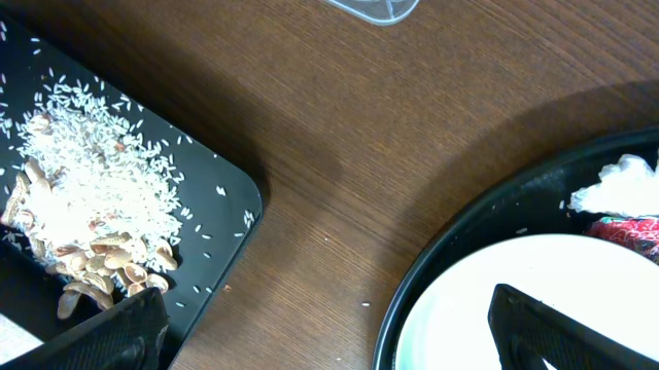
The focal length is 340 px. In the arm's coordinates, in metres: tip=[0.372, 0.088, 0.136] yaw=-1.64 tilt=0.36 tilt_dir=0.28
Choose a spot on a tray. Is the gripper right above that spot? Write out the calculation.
Tray: pixel (31, 292)
Spot straight below the gripper: (354, 209)
Offset right in the picture ~ -0.244 m
Offset up in the picture ~ -0.069 m
Picture right, in the arm's axes = (cos(yaw), sin(yaw)) = (cos(-1.64), sin(-1.64)) = (-0.069, -0.998)
Picture up, in the arm's axes = (-sin(yaw), cos(yaw)) = (0.998, -0.069)
Move = offset right * picture right + offset up * picture up = -0.244 * (-0.069, -0.998) + (-0.069) * (0.998, -0.069) = (-0.052, 0.248) m
New position = tip + move = (0.372, 0.088) + (-0.052, 0.248) = (0.320, 0.336) m
Length of the move = sqrt((-0.052)**2 + 0.248**2) = 0.253 m
Lined up (within 0.02 m)? 0.253 >= 0.02, so no
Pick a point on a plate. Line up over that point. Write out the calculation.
Plate: pixel (582, 273)
Spot straight below the gripper: (354, 209)
Offset right in the picture ~ 0.150 m
Offset up in the picture ~ -0.036 m
Picture right, in the arm's axes = (cos(yaw), sin(yaw)) = (cos(-1.64), sin(-1.64)) = (-0.069, -0.998)
Picture up, in the arm's axes = (-sin(yaw), cos(yaw)) = (0.998, -0.069)
Move = offset right * picture right + offset up * picture up = 0.150 * (-0.069, -0.998) + (-0.036) * (0.998, -0.069) = (-0.046, -0.147) m
New position = tip + move = (0.372, 0.088) + (-0.046, -0.147) = (0.326, -0.059) m
Length of the move = sqrt((-0.046)**2 + (-0.147)**2) = 0.154 m
Lined up to begin with (within 0.02 m)? 0.154 >= 0.02, so no
